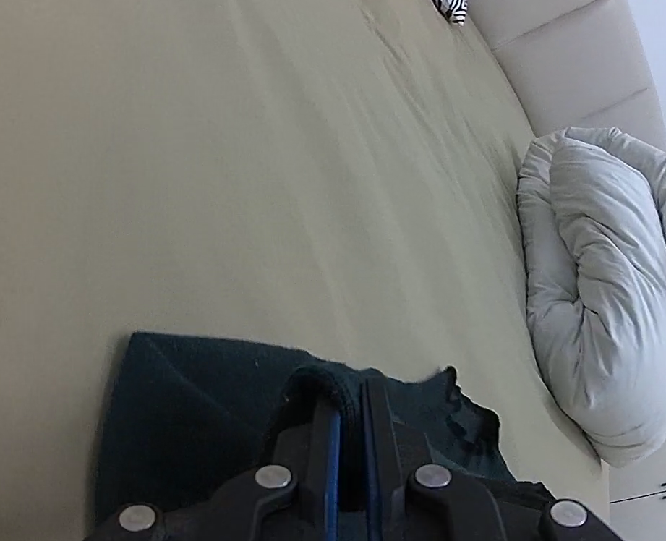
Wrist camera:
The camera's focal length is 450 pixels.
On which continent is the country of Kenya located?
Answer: Kenya is located in Africa.
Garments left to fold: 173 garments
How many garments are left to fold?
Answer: There are 173 garments left to fold.
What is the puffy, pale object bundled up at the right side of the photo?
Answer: A rolled or folded duvet
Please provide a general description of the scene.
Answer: The photo looks down on a bed covered with a beige sheet, with a padded headboard and a bundled white duvet toward the right. At the bottom, a dark gripper is positioned over a dark teal piece of fabric, part of which is raised between its jaws.
What's the distance from my viewpoint to the dark teal garment at (181, 409) (inches)? Leave out the unit.
Answer: 5.9
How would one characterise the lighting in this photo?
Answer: Soft and fairly even
